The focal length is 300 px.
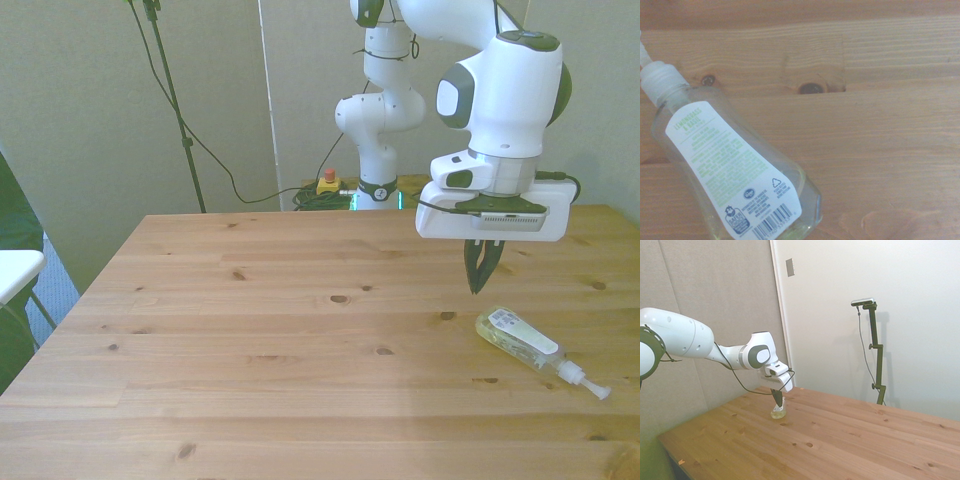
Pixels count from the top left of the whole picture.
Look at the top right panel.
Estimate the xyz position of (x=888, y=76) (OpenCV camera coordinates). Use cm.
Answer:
(7.1, -3.7, 24.0)

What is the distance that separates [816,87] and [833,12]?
64 mm

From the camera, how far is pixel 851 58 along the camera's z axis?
0.24 m

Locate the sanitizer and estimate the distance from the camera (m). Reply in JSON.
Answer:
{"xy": [735, 175], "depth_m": 0.190}

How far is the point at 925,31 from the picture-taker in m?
0.25

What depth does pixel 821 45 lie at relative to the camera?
241mm

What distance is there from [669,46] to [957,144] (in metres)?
0.23

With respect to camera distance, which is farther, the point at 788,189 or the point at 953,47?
the point at 953,47

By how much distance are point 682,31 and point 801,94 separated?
0.346ft

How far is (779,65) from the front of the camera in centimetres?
23.8

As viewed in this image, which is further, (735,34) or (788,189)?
(735,34)

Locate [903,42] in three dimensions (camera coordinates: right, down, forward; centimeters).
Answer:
(8.4, -6.5, 24.4)

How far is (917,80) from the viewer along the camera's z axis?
0.788 ft

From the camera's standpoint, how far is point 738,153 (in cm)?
19.2

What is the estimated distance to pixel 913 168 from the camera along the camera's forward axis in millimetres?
229

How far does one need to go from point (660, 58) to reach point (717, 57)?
43 mm

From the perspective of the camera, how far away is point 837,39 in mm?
243
